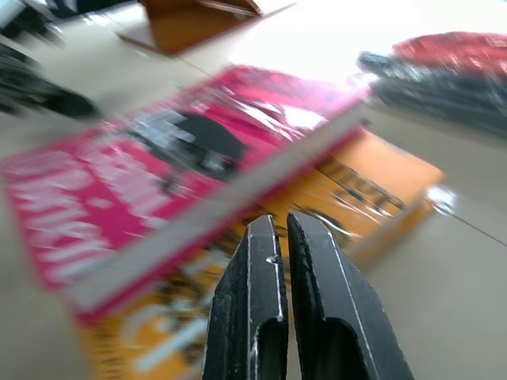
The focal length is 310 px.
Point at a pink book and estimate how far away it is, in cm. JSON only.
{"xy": [115, 202], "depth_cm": 15.8}
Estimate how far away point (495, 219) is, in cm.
18.6
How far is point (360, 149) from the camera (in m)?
0.204
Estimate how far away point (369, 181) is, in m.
0.182
